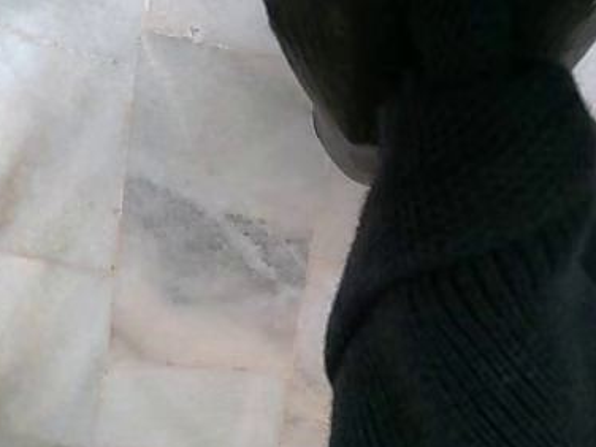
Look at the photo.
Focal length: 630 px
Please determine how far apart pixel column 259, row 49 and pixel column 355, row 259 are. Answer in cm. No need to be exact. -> ~71 cm
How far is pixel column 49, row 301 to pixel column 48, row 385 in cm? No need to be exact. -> 12 cm or so.
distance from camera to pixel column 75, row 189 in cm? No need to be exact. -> It's 80 cm away.
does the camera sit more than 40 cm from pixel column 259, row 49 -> yes
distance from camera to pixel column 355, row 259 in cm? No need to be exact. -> 6 cm.
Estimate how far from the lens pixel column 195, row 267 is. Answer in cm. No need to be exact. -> Its depth is about 81 cm.
